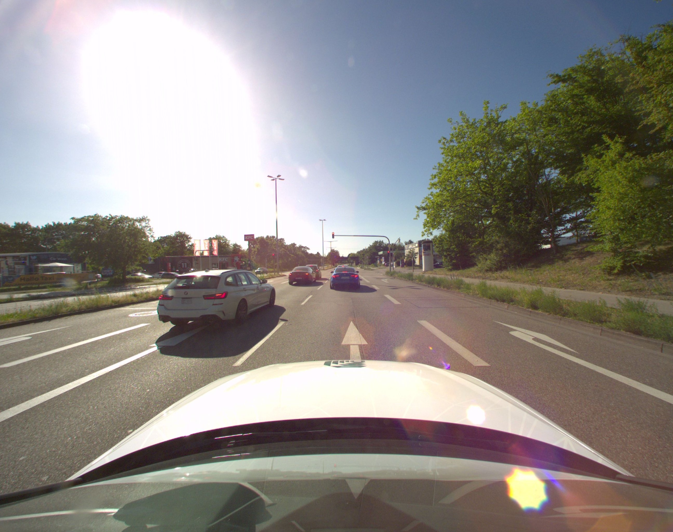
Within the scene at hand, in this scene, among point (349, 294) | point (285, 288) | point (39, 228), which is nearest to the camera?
point (349, 294)

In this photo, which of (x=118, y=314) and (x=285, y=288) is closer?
(x=118, y=314)

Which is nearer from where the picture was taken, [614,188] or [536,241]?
[614,188]

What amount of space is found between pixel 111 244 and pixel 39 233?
225 ft

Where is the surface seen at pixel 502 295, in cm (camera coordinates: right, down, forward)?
(575, 110, 901)

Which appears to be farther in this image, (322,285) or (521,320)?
(322,285)

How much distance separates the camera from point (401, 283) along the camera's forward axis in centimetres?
1951

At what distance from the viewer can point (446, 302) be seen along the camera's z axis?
9966 mm

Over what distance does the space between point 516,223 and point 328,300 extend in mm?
16006

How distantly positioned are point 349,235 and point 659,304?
30001 millimetres

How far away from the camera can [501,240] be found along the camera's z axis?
18.2 meters

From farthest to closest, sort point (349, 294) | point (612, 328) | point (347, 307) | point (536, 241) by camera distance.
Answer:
point (536, 241), point (349, 294), point (347, 307), point (612, 328)

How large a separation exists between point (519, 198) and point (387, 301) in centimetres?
1769

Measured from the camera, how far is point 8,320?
6962 millimetres

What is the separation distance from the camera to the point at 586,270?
1208 centimetres

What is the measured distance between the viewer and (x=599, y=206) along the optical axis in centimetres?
990

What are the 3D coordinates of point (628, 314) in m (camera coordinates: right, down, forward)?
(5.59, 0.97, 4.89)

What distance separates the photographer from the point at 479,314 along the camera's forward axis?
7.53 metres

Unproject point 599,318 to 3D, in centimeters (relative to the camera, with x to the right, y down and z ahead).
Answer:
(595, 122, 579)

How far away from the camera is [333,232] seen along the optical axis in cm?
3522

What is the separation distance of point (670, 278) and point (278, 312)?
13368mm

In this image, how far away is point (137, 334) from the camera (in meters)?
5.82

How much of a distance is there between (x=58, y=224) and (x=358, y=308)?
110530mm
